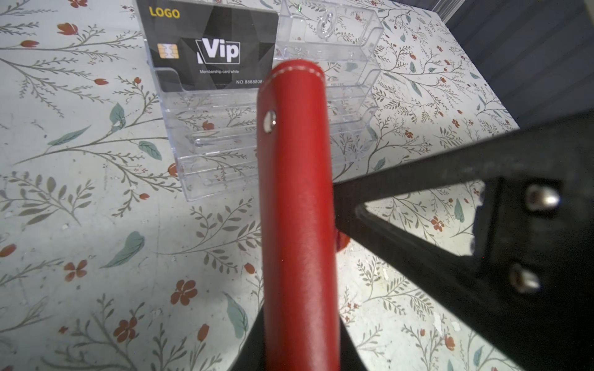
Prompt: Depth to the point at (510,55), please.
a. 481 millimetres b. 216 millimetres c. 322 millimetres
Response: a

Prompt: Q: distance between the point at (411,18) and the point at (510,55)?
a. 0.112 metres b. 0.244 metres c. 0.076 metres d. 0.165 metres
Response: b

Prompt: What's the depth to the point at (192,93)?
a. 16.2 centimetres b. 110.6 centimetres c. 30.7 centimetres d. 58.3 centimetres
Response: a

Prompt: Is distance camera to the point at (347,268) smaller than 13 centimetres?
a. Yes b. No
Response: b

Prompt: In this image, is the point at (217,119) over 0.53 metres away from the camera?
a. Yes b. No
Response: b

